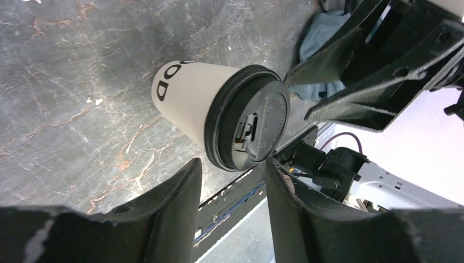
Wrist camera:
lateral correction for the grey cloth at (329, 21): Right.
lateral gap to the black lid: Right: 1 cm.
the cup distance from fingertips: 4 cm.
